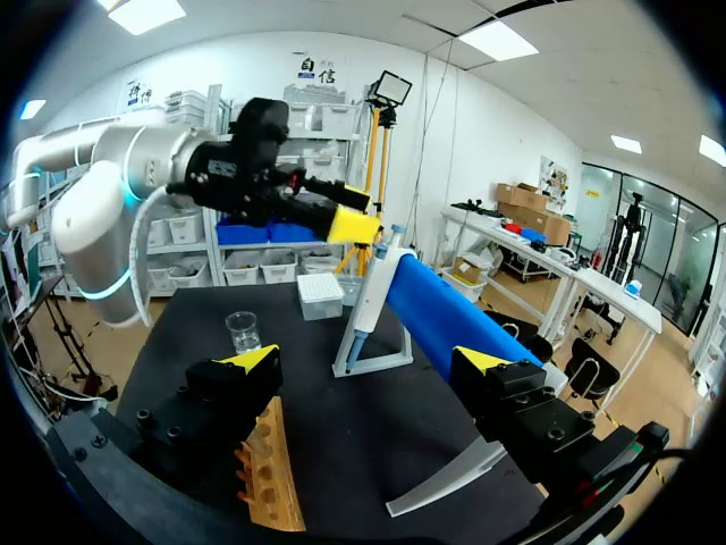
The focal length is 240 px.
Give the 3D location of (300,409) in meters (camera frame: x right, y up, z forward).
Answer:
(-0.116, -0.245, 0.343)

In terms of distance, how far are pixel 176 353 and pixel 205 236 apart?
1504 millimetres

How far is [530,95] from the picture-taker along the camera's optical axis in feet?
7.029

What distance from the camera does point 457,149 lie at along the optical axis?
2501 millimetres

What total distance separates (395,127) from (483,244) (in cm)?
194.2

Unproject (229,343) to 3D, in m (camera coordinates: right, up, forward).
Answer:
(-0.315, -0.178, 0.459)

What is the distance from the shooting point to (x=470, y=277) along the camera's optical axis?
2.096m

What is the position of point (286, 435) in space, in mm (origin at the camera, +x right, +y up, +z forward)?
(-128, -267, 290)

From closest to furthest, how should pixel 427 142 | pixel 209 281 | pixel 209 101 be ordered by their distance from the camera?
pixel 209 101, pixel 209 281, pixel 427 142

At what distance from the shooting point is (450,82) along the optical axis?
2118 millimetres

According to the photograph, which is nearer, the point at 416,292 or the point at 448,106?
the point at 416,292

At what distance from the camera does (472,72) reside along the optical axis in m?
2.070

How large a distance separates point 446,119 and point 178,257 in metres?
3.169

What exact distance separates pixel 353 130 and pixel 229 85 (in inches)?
53.98

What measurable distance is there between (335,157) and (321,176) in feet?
0.572

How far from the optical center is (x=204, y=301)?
0.586 m

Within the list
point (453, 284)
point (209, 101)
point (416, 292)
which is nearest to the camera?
point (416, 292)

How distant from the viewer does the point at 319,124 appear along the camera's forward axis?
5.311ft

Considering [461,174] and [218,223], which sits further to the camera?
[461,174]

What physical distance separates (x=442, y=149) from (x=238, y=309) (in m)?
2.670

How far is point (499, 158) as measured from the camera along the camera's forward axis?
8.982ft

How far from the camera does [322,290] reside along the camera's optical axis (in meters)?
0.598

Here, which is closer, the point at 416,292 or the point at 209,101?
the point at 416,292
